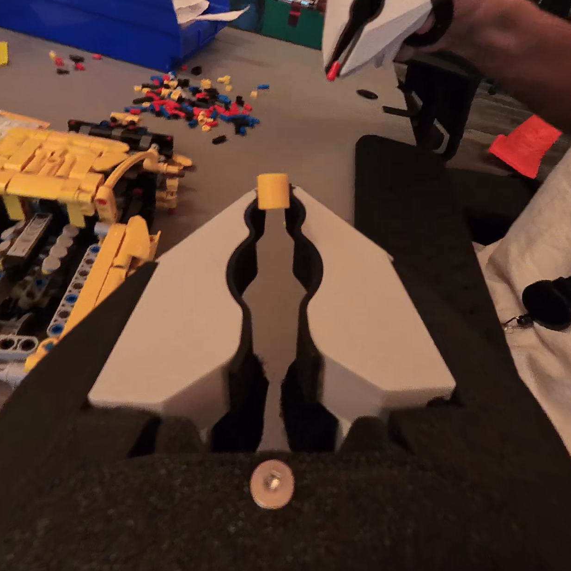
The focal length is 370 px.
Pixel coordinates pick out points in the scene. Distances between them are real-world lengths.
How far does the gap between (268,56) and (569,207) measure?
495 millimetres

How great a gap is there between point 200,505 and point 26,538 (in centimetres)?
2.1

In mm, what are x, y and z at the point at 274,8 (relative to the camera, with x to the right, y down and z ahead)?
(-27, -672, 795)

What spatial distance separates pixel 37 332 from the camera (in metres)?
0.190

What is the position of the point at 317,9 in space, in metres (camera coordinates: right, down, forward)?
(0.085, -0.750, 0.893)

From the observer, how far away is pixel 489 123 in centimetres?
255.3

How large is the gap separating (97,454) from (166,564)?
2.0 cm

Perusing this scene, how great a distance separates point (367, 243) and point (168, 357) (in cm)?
5.9

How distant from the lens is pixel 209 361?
0.073m

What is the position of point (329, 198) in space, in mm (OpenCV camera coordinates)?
(40, -84, 337)

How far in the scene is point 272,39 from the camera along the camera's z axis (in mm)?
625

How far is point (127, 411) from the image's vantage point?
0.219 feet

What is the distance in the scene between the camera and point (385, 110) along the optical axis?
1.643 feet

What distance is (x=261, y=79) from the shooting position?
492mm

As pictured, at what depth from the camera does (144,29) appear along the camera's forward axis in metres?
0.405

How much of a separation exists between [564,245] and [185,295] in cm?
27.7

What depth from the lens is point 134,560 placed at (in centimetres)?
4.9
